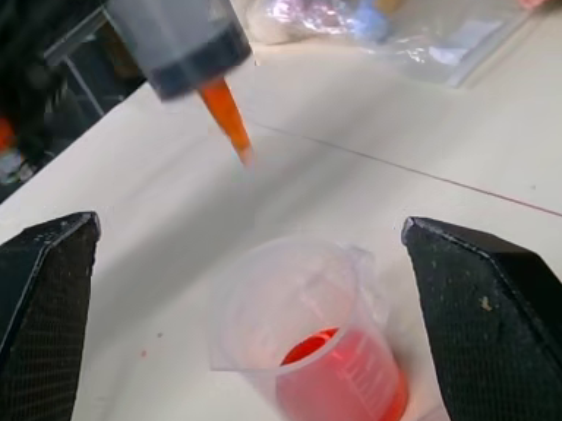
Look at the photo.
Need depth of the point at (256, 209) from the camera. 46.6 centimetres
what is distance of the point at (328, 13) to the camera 58.4 centimetres
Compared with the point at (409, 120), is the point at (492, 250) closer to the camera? yes
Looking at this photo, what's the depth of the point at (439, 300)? 9.2 centimetres
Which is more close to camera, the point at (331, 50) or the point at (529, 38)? the point at (529, 38)
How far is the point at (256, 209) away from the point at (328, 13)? 23.7 centimetres
